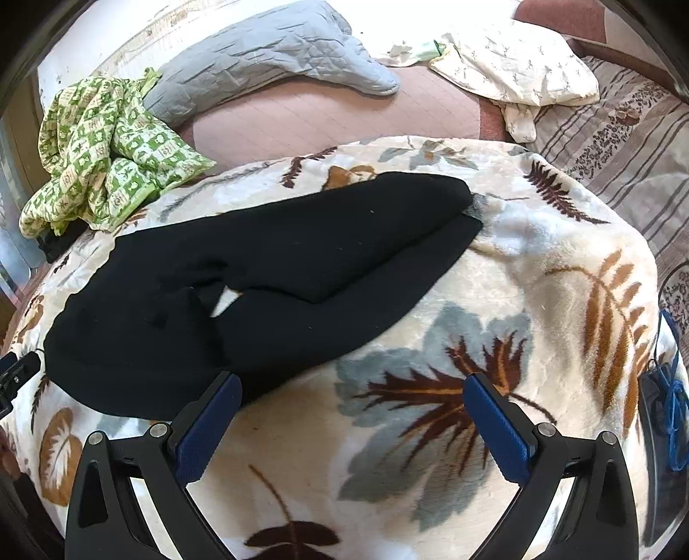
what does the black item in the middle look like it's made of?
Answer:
it looks like it's made of soft fabric.
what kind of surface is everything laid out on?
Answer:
a blanket with a leaf print
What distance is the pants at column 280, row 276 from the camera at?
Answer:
0.204 m
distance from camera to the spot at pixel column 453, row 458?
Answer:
0.120 m
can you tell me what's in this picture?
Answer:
a two-fingered gripper with blue pads is over a leaf-print blanket with a black garment spread on it, and there are crumpled fabrics and a grey quilted item towards the back.
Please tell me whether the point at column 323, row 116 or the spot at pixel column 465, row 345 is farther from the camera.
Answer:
The point at column 323, row 116
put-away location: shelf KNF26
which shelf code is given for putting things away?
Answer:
shelf KNF26
